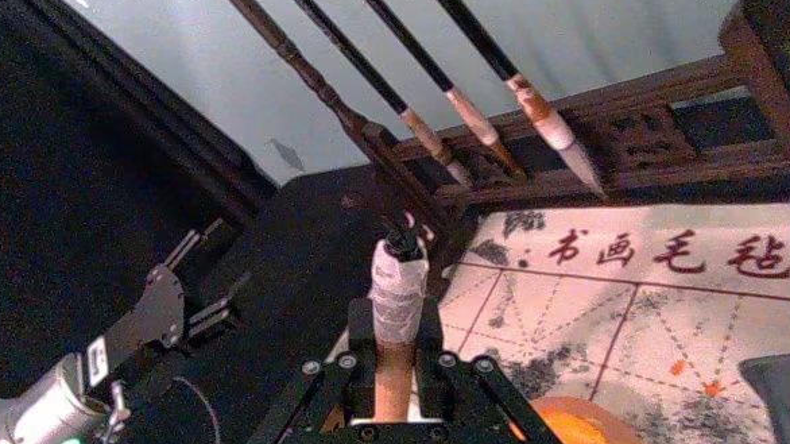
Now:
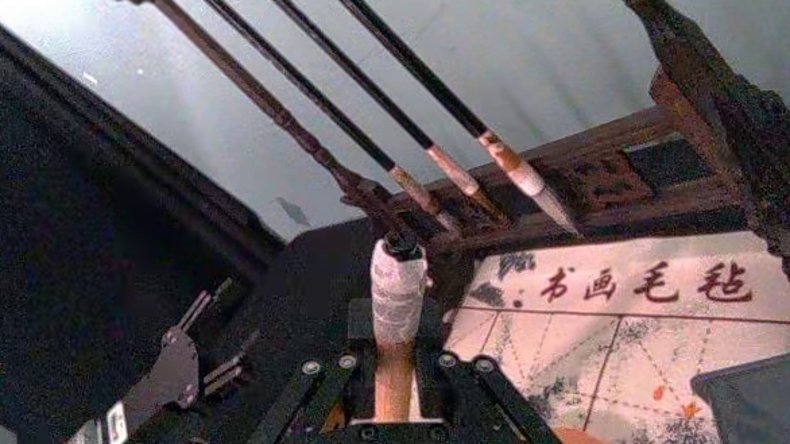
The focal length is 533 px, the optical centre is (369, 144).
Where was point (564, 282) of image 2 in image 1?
[575, 245]
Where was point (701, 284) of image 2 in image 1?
[732, 256]
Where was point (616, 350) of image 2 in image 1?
[631, 319]
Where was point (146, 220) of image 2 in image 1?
[136, 154]
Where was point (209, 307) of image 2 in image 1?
[198, 246]
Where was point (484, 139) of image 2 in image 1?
[513, 83]
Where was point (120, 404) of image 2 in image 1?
[101, 339]
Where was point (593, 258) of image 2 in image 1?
[610, 221]
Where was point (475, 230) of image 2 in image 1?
[486, 183]
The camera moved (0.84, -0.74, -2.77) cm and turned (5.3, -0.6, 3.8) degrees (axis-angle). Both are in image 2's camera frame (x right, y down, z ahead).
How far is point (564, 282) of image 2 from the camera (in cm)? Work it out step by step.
Same point in image 1: (575, 245)
Lens distortion: small
Without the rotation = (575, 245) rotated by (-5.3, 0.6, -3.8) degrees = (594, 283)
Disparity in x = 594 - 564 = 30 px
Pixels from centre = 594 - 369 = 225 px
Depth = (focal length × move right - pixels from centre × move ahead) / disparity = (533 × 0.84 - 225 × (-2.77)) / 30 = (447.72 - (-623.25)) / 30 = 1070.97 / 30 = 35.7 cm
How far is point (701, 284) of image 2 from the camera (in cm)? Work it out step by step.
Same point in image 1: (732, 256)
Lens distortion: small
Without the rotation = (732, 256) rotated by (-5.3, 0.6, -3.8) degrees = (757, 284)
Disparity in x = 757 - 701 = 56 px
Pixels from centre = 757 - 369 = 388 px
Depth = (focal length × move right - pixels from centre × move ahead) / disparity = (533 × 0.84 - 388 × (-2.77)) / 56 = (447.72 - (-1074.76)) / 56 = 1522.48 / 56 = 27.2 cm
